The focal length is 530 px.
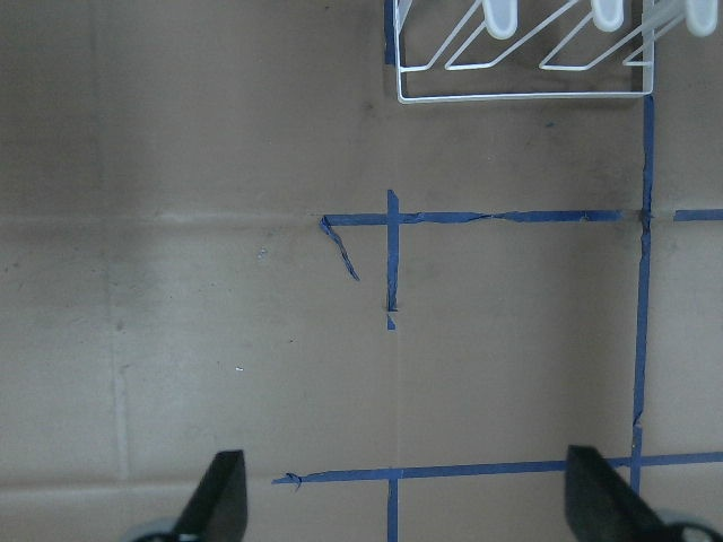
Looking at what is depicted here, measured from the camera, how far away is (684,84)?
48.3 centimetres

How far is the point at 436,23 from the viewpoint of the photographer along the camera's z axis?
46.1 centimetres

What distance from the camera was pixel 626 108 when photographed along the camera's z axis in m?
0.482

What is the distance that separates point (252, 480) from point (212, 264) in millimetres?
205

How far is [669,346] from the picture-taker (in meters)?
0.507

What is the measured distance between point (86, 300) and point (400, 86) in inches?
13.21

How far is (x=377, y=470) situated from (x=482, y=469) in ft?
0.333

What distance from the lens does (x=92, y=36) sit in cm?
44.2

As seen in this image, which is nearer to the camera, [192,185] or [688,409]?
[192,185]

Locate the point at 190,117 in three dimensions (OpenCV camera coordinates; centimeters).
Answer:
(-15.0, -13.3, 45.5)

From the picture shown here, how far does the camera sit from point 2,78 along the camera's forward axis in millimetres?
440

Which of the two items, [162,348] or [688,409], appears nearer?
[162,348]

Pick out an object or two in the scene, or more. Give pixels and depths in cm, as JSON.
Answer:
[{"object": "rack", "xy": [524, 93], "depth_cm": 47.4}]

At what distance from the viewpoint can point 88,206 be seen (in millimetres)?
456

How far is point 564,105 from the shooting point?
47.8cm

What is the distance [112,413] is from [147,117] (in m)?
0.266

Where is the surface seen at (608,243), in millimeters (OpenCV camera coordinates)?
(229, -26, 493)

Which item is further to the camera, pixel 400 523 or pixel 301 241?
pixel 400 523
